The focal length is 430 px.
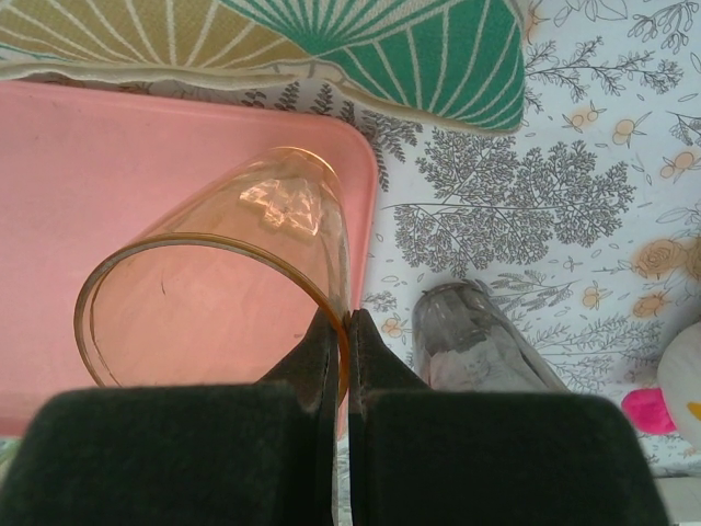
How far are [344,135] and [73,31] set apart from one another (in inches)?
5.40

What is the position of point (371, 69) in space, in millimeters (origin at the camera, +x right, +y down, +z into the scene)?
(7, -74, 165)

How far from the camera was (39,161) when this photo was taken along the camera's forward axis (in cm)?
25.8

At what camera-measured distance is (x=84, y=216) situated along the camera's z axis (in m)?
0.273

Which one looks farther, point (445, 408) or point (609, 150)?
point (609, 150)

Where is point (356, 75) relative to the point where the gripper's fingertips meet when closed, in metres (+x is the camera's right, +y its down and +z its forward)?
(0.003, -0.093, 0.021)

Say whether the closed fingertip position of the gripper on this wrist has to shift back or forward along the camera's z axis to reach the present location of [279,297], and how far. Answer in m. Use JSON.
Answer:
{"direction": "forward", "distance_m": 0.024}

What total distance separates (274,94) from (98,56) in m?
0.100

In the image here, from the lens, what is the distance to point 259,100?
0.816 ft

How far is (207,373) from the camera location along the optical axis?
15.9 cm

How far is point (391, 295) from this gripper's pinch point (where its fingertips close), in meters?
0.159

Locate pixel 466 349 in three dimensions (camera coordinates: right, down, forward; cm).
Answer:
(5.9, 4.5, 22.3)

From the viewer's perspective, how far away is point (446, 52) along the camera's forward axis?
0.159 metres

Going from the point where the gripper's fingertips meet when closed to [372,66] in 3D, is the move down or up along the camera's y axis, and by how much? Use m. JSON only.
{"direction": "up", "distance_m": 0.093}

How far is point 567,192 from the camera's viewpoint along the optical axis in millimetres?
276

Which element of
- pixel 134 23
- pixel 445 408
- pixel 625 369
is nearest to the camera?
pixel 445 408

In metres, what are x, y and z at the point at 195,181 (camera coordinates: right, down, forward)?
(-0.097, -0.049, 0.265)

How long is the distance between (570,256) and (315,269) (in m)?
0.231

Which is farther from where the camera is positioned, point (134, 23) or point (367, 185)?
point (367, 185)

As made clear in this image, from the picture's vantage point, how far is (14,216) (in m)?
0.272

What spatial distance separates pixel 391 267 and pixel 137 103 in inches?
7.27

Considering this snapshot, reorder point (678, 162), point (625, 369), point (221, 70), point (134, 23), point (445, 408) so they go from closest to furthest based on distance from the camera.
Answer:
point (445, 408), point (134, 23), point (221, 70), point (678, 162), point (625, 369)

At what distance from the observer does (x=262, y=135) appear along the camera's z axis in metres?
0.253

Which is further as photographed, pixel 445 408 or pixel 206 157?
pixel 206 157

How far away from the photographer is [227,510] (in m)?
0.030

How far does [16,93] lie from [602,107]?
33.9cm

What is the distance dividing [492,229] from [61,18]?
0.246 meters
